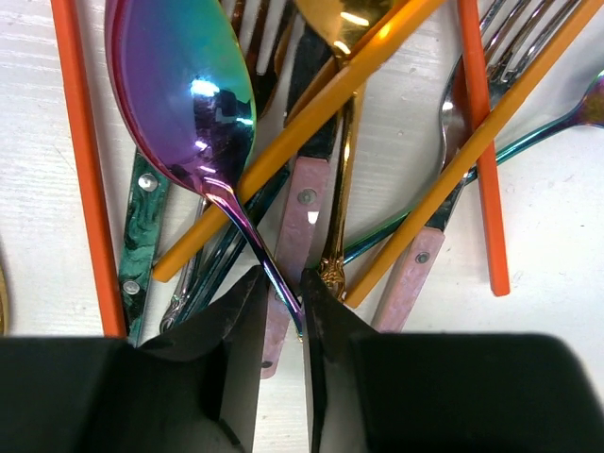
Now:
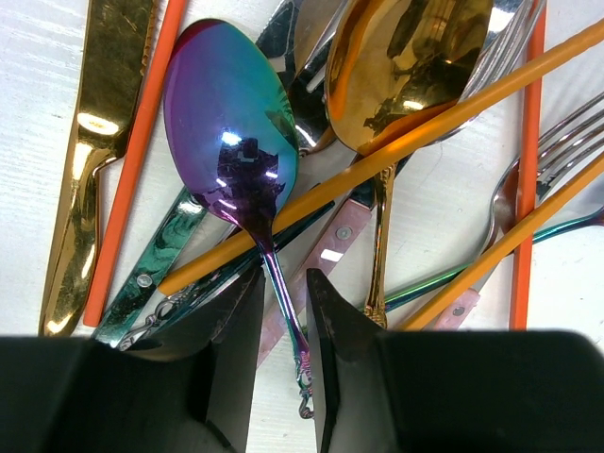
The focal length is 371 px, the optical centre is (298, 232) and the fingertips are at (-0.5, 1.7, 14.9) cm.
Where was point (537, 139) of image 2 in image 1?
[478, 21]
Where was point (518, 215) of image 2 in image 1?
[472, 125]
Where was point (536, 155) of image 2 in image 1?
[480, 42]
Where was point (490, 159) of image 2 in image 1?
[424, 60]
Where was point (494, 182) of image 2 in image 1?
[437, 90]
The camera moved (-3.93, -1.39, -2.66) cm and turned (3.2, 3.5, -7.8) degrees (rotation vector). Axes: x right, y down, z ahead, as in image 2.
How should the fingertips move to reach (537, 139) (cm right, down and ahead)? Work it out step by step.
Match in image 1: (478, 21)
Lens distortion: small
Without the rotation = (478, 21) rotated by (-3.2, -3.5, 7.8) degrees = (470, 76)
Disparity in x = 470 − 537 = -67 px
Pixels from centre = 470 − 298 = 172 px
Depth = (focal length × move right − pixels from centre × move ahead) ÷ disparity = (371 × (-3.93) − 172 × (-2.66)) ÷ (-67) = (-1458.03 − (-457.52)) ÷ (-67) = -1000.51 ÷ (-67) = 14.9 cm
Right of the camera ≈ 9.8 cm
Down from the camera ≈ -3.8 cm
Offset = (right, down, depth) − fingertips = (9.8, -3.8, 14.9) − (-0.5, 1.7, 14.9) = (10.3, -5.5, 0.0) cm
Between the fingers? no
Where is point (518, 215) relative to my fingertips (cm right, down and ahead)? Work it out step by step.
Match in image 1: (472, 125)
Lens distortion: small
Without the rotation = (472, 125) rotated by (-3.2, -3.5, 7.8) degrees = (454, 172)
Disparity in x = 454 − 518 = -64 px
Pixels from centre = 454 − 298 = 156 px
Depth = (focal length × move right − pixels from centre × move ahead) ÷ disparity = (371 × (-3.93) − 156 × (-2.66)) ÷ (-64) = (-1458.03 − (-414.96)) ÷ (-64) = -1043.07 ÷ (-64) = 16.3 cm
Right of the camera ≈ 9.9 cm
Down from the camera ≈ -0.7 cm
Offset = (right, down, depth) − fingertips = (9.9, -0.7, 16.3) − (-0.5, 1.7, 14.9) = (10.4, -2.4, 1.4) cm
Between the fingers? no
